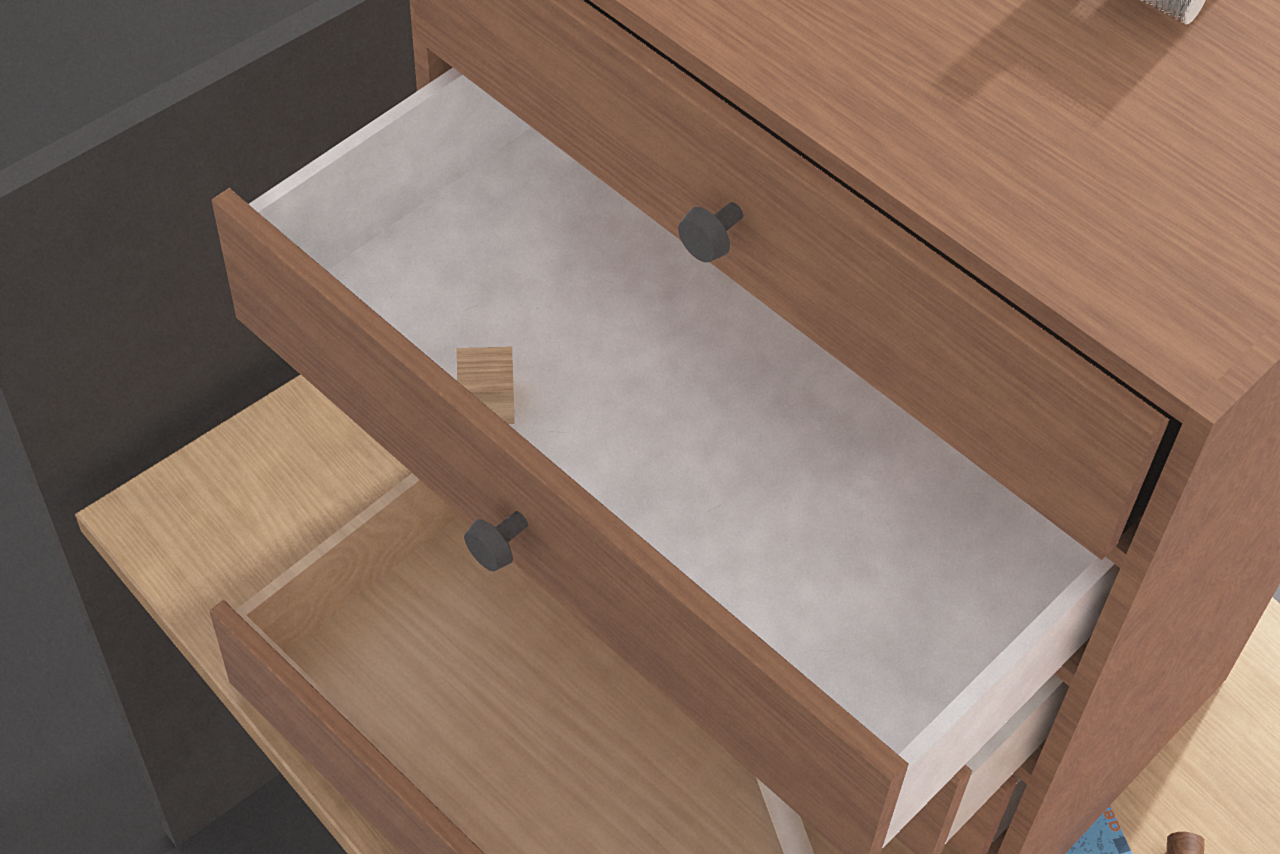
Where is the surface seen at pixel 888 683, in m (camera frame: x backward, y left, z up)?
(-1.023, -0.125, -0.130)

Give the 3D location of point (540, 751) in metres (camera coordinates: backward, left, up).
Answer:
(-1.380, 0.068, -0.221)

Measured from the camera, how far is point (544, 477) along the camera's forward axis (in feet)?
3.178

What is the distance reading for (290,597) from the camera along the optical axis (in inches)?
54.04

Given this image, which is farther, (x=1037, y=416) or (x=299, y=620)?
(x=299, y=620)

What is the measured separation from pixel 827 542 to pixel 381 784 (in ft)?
1.191

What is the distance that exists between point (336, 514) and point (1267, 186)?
799mm

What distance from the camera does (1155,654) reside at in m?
1.112

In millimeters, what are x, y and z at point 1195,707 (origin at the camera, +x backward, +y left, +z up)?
(-1410, -387, -195)

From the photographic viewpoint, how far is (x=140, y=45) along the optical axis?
2.680m

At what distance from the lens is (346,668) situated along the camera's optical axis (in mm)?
1412

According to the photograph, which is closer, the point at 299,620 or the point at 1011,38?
the point at 1011,38

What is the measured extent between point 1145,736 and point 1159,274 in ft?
1.655

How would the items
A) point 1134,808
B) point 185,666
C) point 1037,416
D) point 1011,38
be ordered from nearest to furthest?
point 1037,416, point 1011,38, point 1134,808, point 185,666

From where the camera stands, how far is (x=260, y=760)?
203.3 centimetres

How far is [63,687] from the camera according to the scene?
83.89 inches

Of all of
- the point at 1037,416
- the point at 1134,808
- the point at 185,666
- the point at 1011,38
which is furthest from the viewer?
the point at 185,666

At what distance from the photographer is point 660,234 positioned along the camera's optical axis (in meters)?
1.190

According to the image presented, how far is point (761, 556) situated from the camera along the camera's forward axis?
106.4 cm

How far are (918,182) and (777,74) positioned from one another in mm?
90

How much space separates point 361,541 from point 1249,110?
698 millimetres

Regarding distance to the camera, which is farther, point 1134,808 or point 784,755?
point 1134,808

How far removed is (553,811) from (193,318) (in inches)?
17.88
